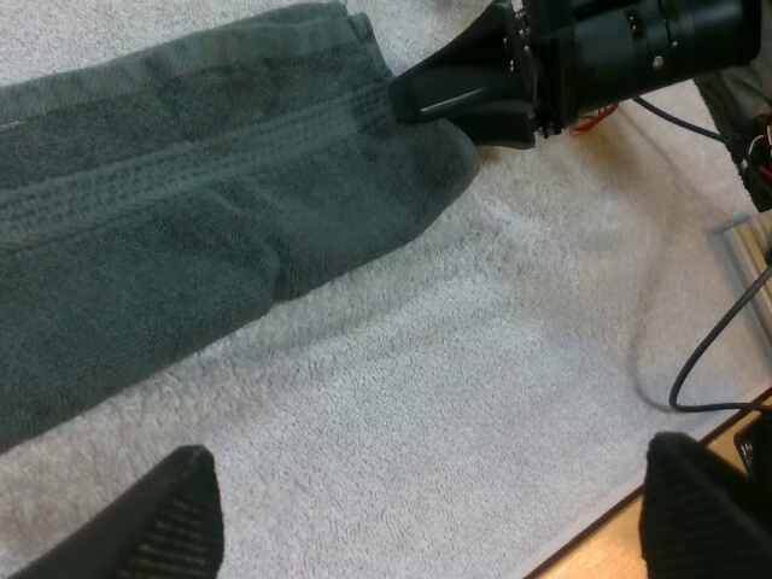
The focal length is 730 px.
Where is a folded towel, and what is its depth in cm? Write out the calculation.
Location: (181, 228)
Endpoints: (112, 60), (248, 321)
Apparent span = sqrt((248 - 112)^2 + (321 - 60)^2) = 294 px
Actual span ≈ 13.7 cm
Depth = focal length * actual span / apparent span = 730 * 13.7 / 294 = 34.0 cm
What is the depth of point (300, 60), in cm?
40.5
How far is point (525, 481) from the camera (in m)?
0.399
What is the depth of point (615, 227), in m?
0.512
